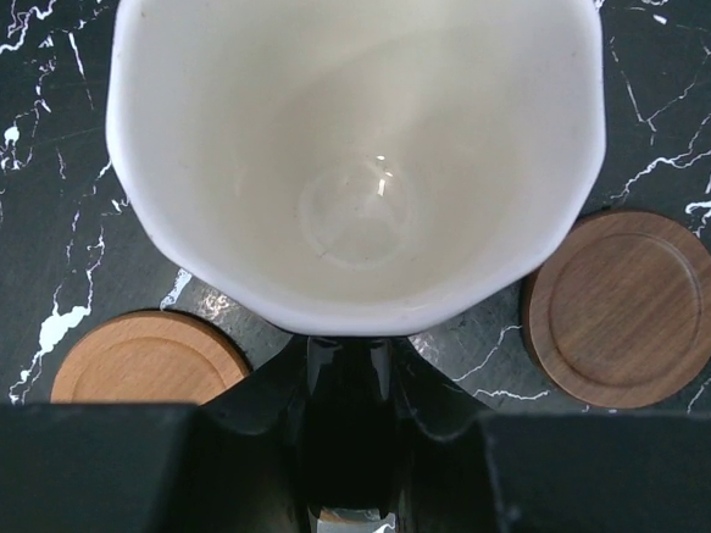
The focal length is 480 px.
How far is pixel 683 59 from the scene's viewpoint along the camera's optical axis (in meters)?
0.205

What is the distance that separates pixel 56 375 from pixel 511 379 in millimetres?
205

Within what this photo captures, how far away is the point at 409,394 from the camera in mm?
84

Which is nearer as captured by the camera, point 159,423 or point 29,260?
point 159,423

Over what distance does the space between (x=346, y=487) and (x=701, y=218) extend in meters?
0.207

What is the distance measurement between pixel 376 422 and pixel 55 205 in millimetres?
183

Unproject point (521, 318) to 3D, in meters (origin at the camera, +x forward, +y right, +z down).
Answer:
(0.213, 0.074, 0.024)

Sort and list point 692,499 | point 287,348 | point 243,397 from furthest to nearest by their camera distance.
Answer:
point 287,348 → point 243,397 → point 692,499

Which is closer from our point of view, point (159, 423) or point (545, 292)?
point (159, 423)

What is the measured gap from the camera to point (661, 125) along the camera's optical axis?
20.7 cm

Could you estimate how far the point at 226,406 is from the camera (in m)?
0.077

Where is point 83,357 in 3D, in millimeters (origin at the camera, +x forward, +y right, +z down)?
(203, -117, 39)

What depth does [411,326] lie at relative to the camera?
0.083m

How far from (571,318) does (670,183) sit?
0.076 meters

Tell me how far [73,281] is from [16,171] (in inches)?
2.07

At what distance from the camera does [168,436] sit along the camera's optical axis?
3.7cm

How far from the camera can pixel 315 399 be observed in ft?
0.312

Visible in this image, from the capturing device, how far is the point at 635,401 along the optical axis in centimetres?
21.1

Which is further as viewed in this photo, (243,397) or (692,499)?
(243,397)

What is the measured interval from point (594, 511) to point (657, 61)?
236 mm

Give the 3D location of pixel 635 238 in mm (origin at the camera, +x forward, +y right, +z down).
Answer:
(205, 122, -12)

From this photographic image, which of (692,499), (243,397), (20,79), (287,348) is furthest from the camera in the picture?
(20,79)

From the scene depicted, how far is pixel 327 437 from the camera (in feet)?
0.312
